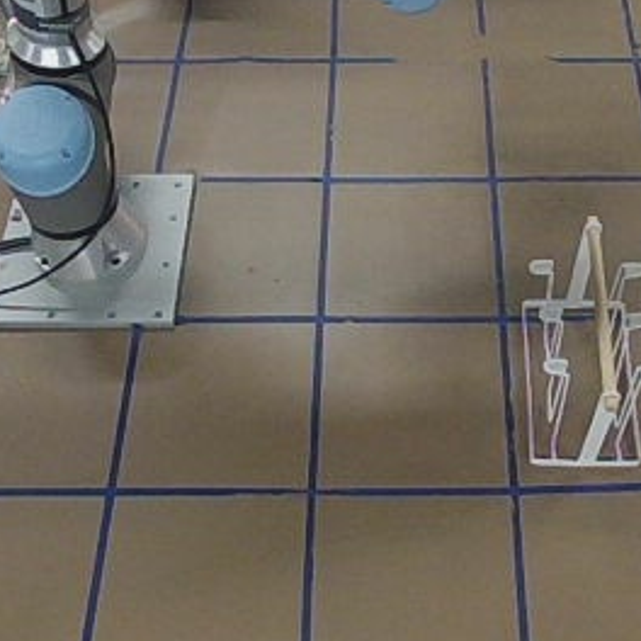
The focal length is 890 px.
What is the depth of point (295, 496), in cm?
105.7
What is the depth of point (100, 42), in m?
1.084
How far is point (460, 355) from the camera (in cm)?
115.5
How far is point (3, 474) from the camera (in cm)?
107.5
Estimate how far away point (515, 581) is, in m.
1.008
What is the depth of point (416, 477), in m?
1.071
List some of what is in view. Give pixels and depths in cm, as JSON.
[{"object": "white wire cup rack", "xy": [583, 379], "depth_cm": 113.2}]
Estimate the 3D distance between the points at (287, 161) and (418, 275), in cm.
28.2
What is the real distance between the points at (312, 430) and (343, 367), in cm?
9.7
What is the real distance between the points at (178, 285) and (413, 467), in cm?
41.0
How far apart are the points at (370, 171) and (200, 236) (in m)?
0.264
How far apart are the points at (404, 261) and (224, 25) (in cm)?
55.7
